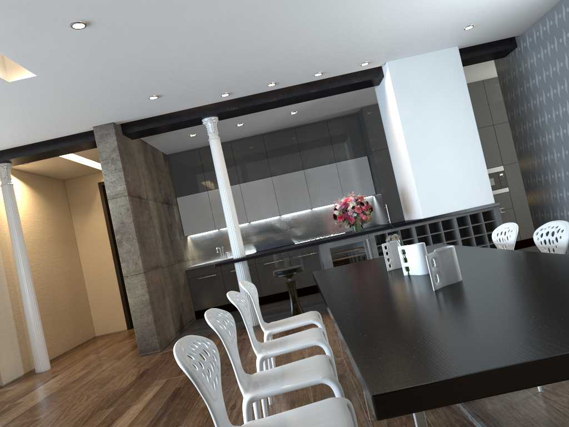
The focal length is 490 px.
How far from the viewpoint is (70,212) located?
926cm

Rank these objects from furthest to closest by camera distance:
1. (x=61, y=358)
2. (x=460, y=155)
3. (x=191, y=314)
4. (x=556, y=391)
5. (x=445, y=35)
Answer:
(x=191, y=314)
(x=61, y=358)
(x=460, y=155)
(x=445, y=35)
(x=556, y=391)

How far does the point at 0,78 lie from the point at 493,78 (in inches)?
296

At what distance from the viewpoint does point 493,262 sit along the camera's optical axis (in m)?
2.69

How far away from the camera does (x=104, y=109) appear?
18.9 feet

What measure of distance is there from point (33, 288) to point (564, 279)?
672cm

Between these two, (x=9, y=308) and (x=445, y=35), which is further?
(x=9, y=308)

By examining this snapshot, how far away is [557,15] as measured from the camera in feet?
18.4

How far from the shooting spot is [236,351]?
2473 millimetres

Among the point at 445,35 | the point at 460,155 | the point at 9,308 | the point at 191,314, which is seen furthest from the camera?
the point at 191,314

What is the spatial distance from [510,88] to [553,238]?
462 centimetres

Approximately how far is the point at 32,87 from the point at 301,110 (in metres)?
4.23

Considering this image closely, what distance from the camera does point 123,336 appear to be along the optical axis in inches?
331

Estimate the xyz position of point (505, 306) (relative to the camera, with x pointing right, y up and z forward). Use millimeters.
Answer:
(736, -310, 1643)

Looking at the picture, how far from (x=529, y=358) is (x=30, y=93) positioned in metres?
5.02

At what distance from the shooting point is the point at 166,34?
4202 mm

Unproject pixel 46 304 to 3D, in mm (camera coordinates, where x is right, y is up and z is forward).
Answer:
(-3721, -1432, 7719)

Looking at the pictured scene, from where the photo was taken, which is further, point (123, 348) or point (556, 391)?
point (123, 348)

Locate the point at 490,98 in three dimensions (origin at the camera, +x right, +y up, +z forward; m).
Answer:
(3.58, 2.00, 8.55)

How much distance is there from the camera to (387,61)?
6314mm

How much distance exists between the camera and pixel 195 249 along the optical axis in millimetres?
9326

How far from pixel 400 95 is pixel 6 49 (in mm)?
4415

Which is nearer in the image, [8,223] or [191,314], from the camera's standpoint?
[8,223]
